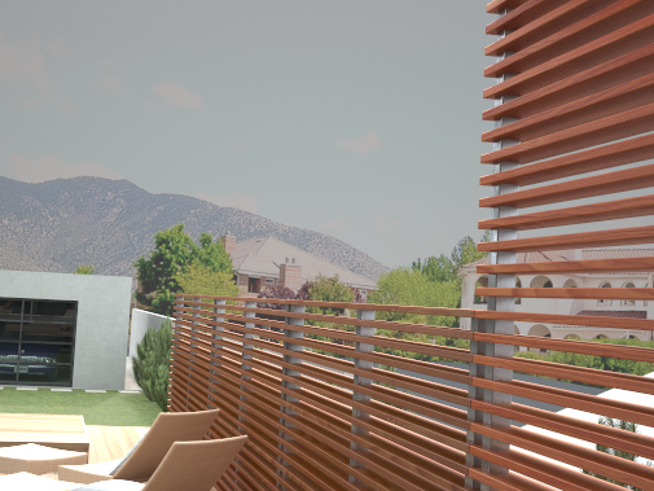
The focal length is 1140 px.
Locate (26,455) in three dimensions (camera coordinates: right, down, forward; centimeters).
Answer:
(-263, 183, 1007)

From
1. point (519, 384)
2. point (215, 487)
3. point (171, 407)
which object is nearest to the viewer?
point (519, 384)

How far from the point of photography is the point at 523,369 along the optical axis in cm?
395

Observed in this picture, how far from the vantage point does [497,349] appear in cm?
433

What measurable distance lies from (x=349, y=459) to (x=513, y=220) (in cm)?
266

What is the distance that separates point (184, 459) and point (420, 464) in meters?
2.61

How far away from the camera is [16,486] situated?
335 inches

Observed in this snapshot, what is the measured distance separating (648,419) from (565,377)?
523 millimetres

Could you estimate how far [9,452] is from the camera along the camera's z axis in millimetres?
10154

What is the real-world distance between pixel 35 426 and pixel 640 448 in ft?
33.2

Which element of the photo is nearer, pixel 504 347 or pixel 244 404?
pixel 504 347

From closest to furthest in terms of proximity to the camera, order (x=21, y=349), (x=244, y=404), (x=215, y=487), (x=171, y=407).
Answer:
(x=244, y=404) → (x=215, y=487) → (x=171, y=407) → (x=21, y=349)

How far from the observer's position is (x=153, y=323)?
3330cm

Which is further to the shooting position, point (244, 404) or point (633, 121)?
point (244, 404)

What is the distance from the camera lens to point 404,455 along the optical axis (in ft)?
17.5

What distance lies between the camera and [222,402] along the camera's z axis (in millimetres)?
10478

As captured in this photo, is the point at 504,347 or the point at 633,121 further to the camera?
the point at 504,347

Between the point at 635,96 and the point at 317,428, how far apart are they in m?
4.11

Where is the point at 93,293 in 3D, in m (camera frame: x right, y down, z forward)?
(-5.76, 1.17, 28.30)

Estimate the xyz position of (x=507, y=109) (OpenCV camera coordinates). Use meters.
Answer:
(0.67, -0.50, 4.23)

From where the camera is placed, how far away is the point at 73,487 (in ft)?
27.8

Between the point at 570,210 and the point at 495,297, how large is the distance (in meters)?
0.75

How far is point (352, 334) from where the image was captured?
6.26m
